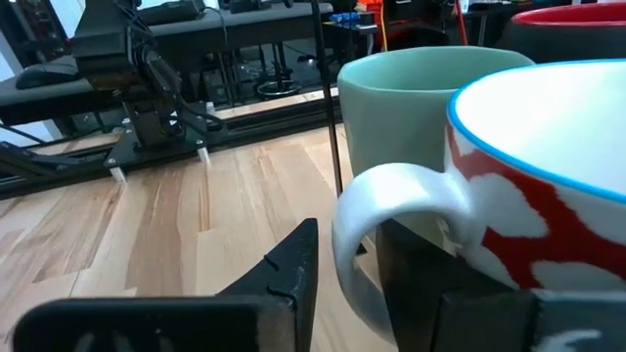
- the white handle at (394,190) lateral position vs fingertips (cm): right by 0.6
